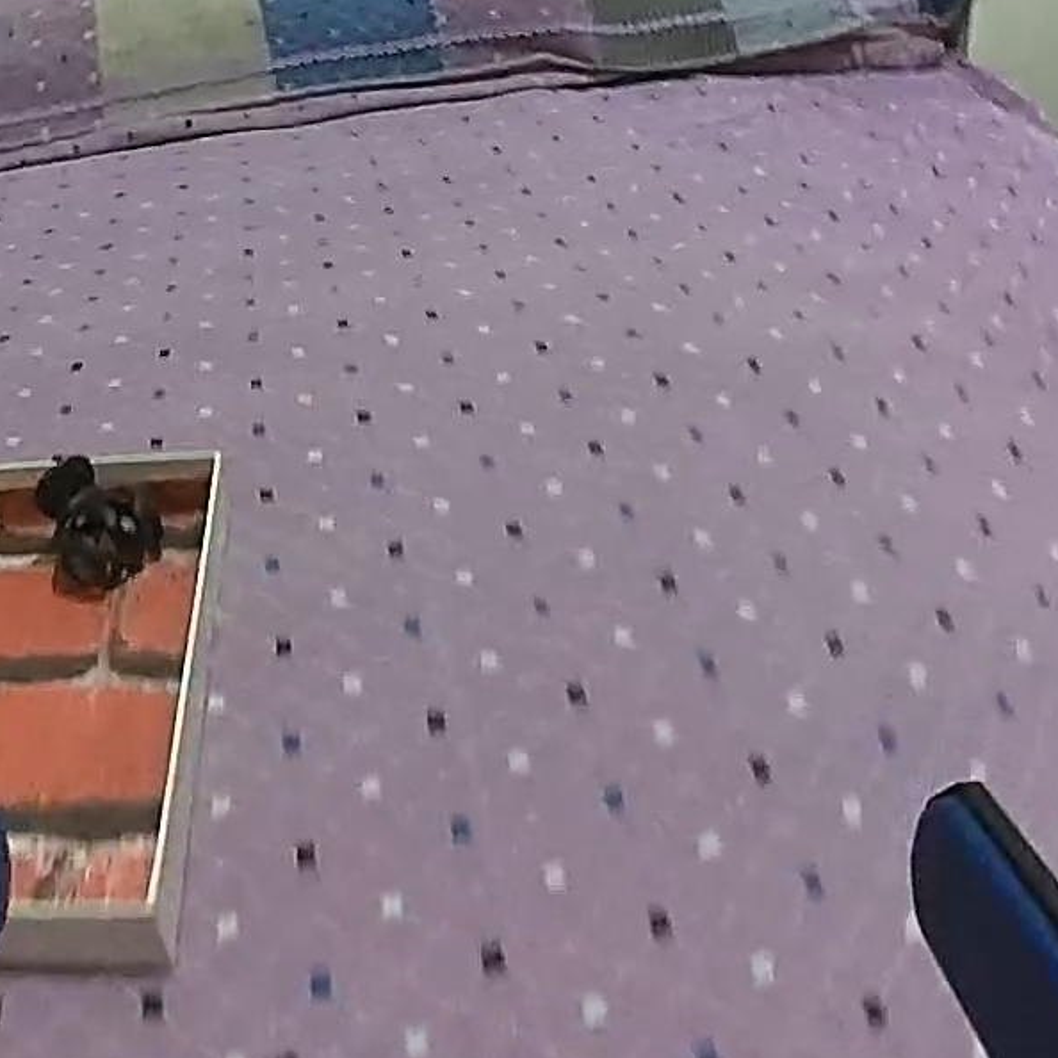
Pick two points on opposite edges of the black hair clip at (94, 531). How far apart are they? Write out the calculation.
Real span ≈ 5.9 cm
Opposite edges: (41, 478), (137, 574)
Apparent span = √((137 − 41)² + (574 − 478)²) = 136 px
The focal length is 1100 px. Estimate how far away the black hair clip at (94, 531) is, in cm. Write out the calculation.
Distance from the camera = focal length × real span ÷ apparent span = 1100 × 5.9 ÷ 136 = 47.7 cm
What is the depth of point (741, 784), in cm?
36.2
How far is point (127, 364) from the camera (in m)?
0.621
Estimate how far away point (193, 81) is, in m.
0.973
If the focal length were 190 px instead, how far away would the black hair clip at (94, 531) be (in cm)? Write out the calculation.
Distance from the camera = focal length × real span ÷ apparent span = 190 × 5.9 ÷ 136 = 8.2 cm
